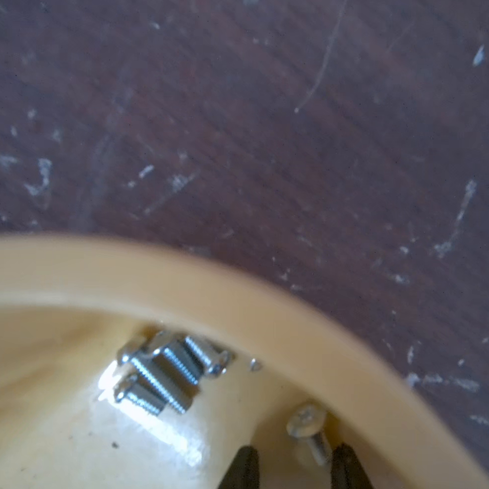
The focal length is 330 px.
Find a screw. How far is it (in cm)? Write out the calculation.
Location: (308, 419)
Edge pixels: (296, 410), (330, 445)
Size in pixels = √((330 - 296)² + (445 - 410)²) = 49 px
Real size ≈ 1.4 cm
Distance = focal length · real size / size in pixels = 330 · 1.4 / 49 = 9.4 cm
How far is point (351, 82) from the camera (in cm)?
8.8
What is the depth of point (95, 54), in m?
0.09
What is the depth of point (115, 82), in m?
0.09
